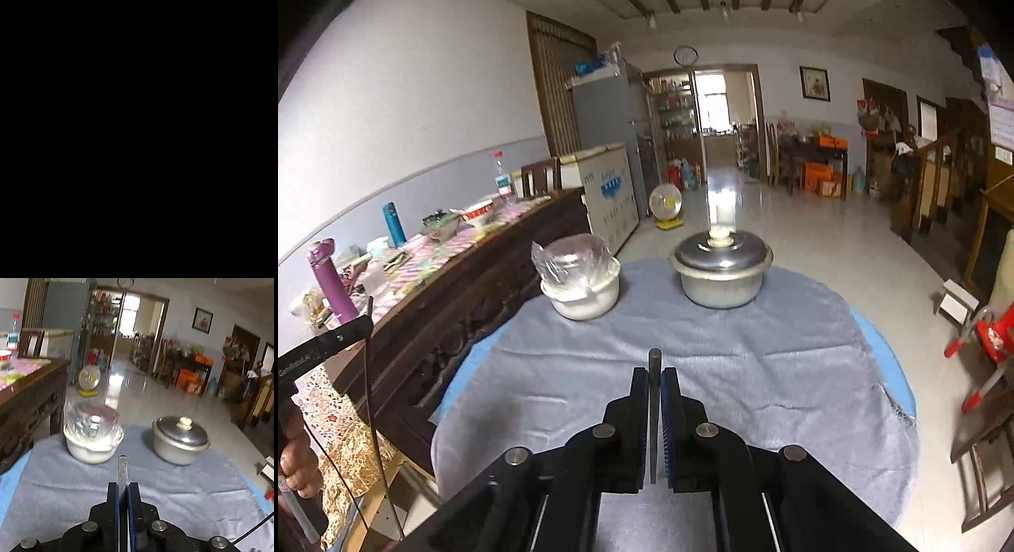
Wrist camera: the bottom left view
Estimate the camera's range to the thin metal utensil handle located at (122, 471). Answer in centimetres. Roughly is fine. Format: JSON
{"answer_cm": 13}

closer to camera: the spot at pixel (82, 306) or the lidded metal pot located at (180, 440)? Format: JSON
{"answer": "lidded metal pot located at (180, 440)"}

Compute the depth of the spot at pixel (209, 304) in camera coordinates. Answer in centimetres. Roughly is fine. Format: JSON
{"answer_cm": 420}

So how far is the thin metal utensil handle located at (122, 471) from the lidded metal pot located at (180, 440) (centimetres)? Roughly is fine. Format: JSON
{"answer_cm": 52}

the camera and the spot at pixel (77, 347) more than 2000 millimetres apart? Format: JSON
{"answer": true}

